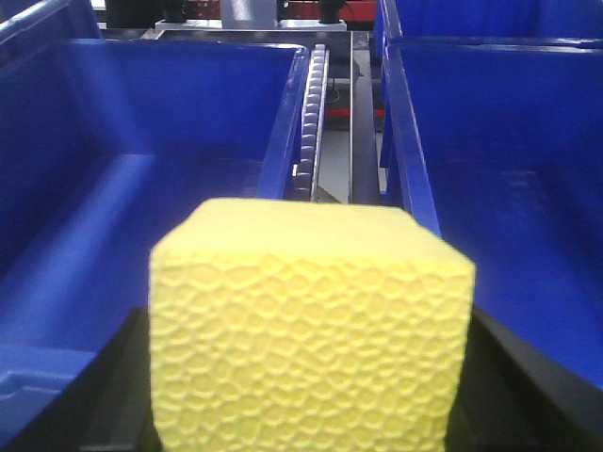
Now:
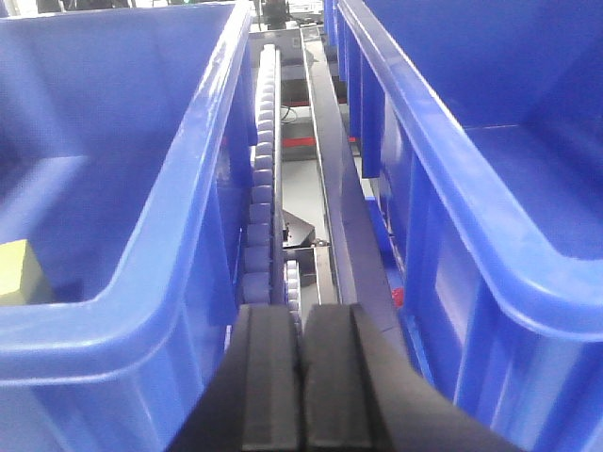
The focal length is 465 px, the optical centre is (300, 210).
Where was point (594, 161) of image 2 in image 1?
[590, 219]
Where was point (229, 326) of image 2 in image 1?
hidden
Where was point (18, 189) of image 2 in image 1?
[102, 182]
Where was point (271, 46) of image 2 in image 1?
[322, 47]
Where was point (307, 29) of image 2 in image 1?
[358, 34]
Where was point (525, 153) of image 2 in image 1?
[532, 201]
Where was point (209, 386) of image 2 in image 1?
on the gripper
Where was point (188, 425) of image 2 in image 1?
on the gripper
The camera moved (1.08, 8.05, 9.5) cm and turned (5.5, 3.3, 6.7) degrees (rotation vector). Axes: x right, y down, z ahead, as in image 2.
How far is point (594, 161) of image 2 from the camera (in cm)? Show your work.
Same point in image 1: (590, 219)
Lens distortion: small
With the camera's turn undone = (590, 219) rotated by (-5.5, -3.3, -6.7) degrees = (557, 231)
Parallax in y = 231 - 161 = 70 px
Pixels from centre = 231 - 210 = 21 px
Depth = (focal length × move down - pixels from centre × move ahead) / parallax = (465 × 8.05 - 21 × 9.5) / 70 = (3743.25 - 199.5) / 70 = 3543.75 / 70 = 50.6 cm
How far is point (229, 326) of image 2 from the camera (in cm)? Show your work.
Same point in image 1: hidden, so can't triangulate
Depth by eye ≈ 31.4 cm
